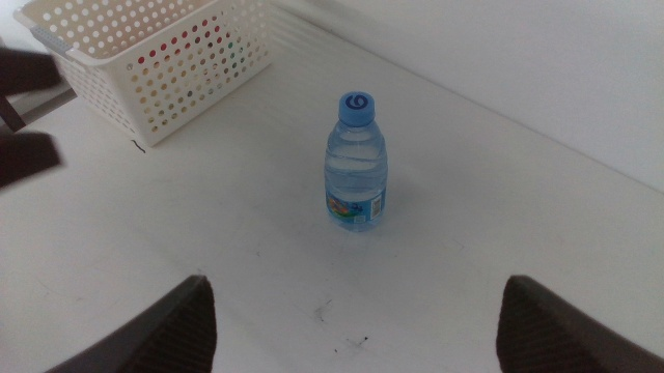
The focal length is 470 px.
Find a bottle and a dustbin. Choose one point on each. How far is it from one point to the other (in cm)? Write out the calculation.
Bottle: pixel (356, 165), depth ≈ 44.0 cm
Dustbin: pixel (156, 63), depth ≈ 53.9 cm
Gap in the image plane ≈ 25.4 cm
Depth gap = 53.9 - 44.0 = 9.9 cm
Straight-line distance = √(gap in the image plane² + depth gap²) = √(25.4² + 9.9²) = 27.3 cm
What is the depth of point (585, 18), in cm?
49.9
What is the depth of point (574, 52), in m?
0.531
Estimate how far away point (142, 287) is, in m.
0.489
